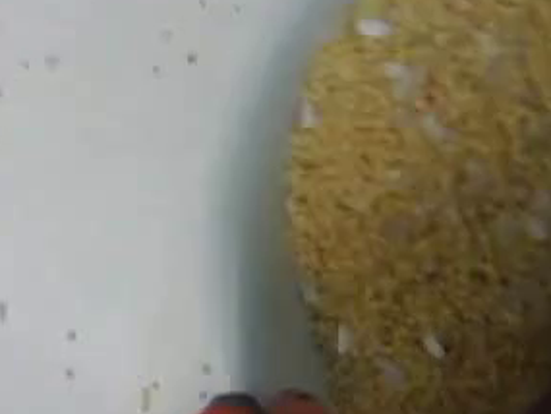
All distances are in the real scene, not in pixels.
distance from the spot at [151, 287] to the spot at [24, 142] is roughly 4 cm
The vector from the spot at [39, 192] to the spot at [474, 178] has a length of 9 cm.
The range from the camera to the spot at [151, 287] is 18 cm.
